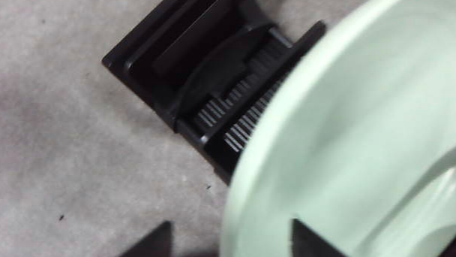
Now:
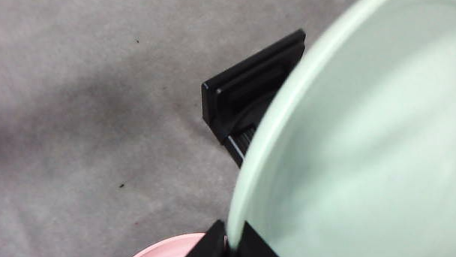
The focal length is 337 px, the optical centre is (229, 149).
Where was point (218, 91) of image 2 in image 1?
[128, 65]
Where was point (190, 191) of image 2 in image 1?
[147, 205]
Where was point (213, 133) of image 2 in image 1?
[162, 120]
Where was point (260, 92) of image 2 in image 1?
[203, 48]
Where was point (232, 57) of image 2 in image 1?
hidden
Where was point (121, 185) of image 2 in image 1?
[61, 217]
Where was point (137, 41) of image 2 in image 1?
[43, 21]
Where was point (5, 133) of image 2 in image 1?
out of view
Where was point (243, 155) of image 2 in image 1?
[203, 142]
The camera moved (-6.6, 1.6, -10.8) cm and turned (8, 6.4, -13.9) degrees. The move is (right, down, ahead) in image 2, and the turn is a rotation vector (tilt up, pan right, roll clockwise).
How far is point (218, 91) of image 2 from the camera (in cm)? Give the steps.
Match in image 1: (128, 65)
Lens distortion: small
Corrected for the turn = (128, 65) rotated by (-8, -6.4, 13.9) degrees = (108, 85)
Disparity in x = 108 - 218 = -110 px
Pixels from centre = 108 - 229 = -121 px
Depth = (focal length * move right - pixels from centre * move ahead) / disparity = (337 * (-6.6) - (-121) * (-10.8)) / (-110) = (-2224.2 - 1306.8) / (-110) = -3531 / (-110) = 32.1 cm
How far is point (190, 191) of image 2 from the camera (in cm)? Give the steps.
Match in image 1: (147, 205)
Lens distortion: small
Corrected for the turn = (147, 205) rotated by (-8, -6.4, 13.9) degrees = (85, 230)
Disparity in x = 85 - 190 = -105 px
Pixels from centre = 85 - 229 = -144 px
Depth = (focal length * move right - pixels from centre * move ahead) / disparity = (337 * (-6.6) - (-144) * (-10.8)) / (-105) = (-2224.2 - 1555.2) / (-105) = -3779.4 / (-105) = 36.0 cm
